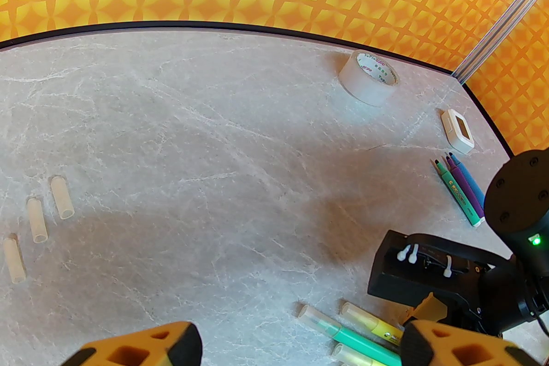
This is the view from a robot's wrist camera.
[INFO] end effector lateral offset to the purple pen: 10.9 inches to the right
[INFO] fingertip-to-small translucent whitish plastic cap at pixel (343,354) lateral offset: 2.0 inches to the right
[INFO] sideways move to the tape roll: 5.0 inches to the right
[INFO] the whitish translucent pen cap at pixel (310,316) side relative to gripper (left/right): right
